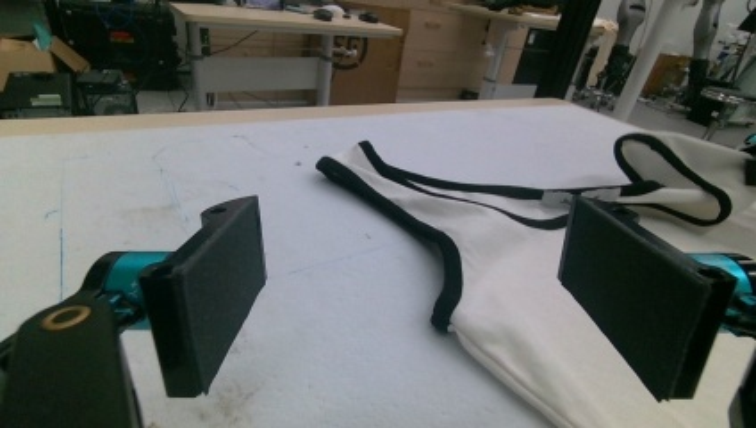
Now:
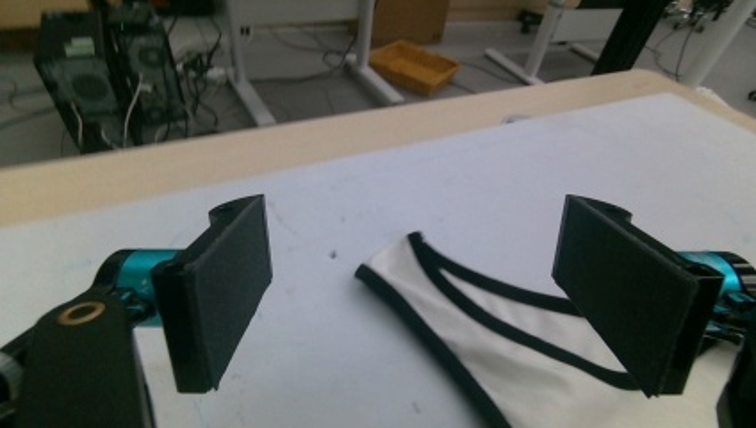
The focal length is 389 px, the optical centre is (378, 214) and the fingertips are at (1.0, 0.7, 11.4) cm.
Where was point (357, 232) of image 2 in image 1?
[318, 153]
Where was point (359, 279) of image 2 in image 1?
[320, 171]
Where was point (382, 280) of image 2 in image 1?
[339, 163]
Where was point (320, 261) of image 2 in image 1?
[287, 165]
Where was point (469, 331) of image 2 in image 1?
[410, 194]
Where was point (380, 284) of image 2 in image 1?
[337, 169]
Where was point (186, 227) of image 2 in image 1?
[170, 145]
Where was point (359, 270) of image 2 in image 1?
[320, 161]
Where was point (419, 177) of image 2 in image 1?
[369, 128]
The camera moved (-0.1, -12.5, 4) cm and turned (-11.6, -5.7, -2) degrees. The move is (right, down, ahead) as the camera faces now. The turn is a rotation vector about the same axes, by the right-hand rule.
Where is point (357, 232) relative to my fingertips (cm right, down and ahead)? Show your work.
In image 1: (318, 153)
Lens distortion: small
With the camera's turn undone = (318, 153) rotated by (11.6, 5.7, 2) degrees = (359, 68)
Disparity in y = 68 - 232 = -164 px
Pixels from centre = 68 - 214 = -146 px
Depth = (focal length * move down - pixels from centre * move ahead) / disparity = (389 * (-12.5) - (-146) * 4) / (-164) = (-4862.5 - (-584)) / (-164) = -4278.5 / (-164) = 26.1 cm
Right of the camera = (x - centre x) * depth / focal length = (357 - 378) * 26.1 / 389 = -1.4 cm
Down from the camera = (y - centre y) * depth / focal length = (232 - 214) * 26.1 / 389 = 1.2 cm
Offset = (right, down, depth) - fingertips = (-1.4, 1.2, 26.1) - (1.0, 0.7, 11.4) = (-2.4, 0.5, 14.7) cm
If I closed now, would that point be between the fingertips? no
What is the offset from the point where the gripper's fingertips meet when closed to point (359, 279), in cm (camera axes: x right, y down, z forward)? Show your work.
In image 1: (320, 171)
Lens distortion: small
With the camera's turn undone = (320, 171) rotated by (11.6, 5.7, 2) degrees = (361, 88)
Disparity in y = 88 - 279 = -191 px
Pixels from centre = 88 - 214 = -126 px
Depth = (focal length * move down - pixels from centre * move ahead) / disparity = (389 * (-12.5) - (-126) * 4) / (-191) = (-4862.5 - (-504)) / (-191) = -4358.5 / (-191) = 22.8 cm
Right of the camera = (x - centre x) * depth / focal length = (359 - 378) * 22.8 / 389 = -1.1 cm
Down from the camera = (y - centre y) * depth / focal length = (279 - 214) * 22.8 / 389 = 3.8 cm
Offset = (right, down, depth) - fingertips = (-1.1, 3.8, 22.8) - (1.0, 0.7, 11.4) = (-2.1, 3.1, 11.4) cm
If I closed now, would that point be between the fingertips? no
